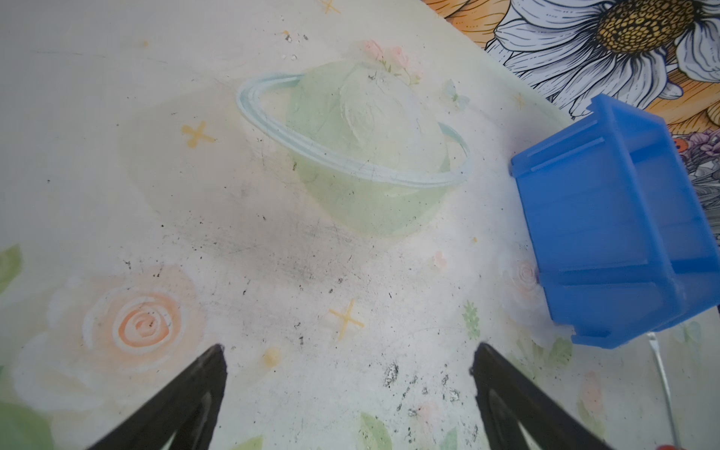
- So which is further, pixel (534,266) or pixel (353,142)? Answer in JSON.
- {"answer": "pixel (534,266)"}
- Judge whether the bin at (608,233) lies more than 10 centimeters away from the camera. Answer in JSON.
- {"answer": true}
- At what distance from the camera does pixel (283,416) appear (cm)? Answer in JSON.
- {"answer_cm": 17.9}
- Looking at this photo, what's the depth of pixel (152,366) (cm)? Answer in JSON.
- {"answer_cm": 15.5}
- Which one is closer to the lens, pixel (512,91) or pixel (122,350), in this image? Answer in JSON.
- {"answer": "pixel (122,350)"}
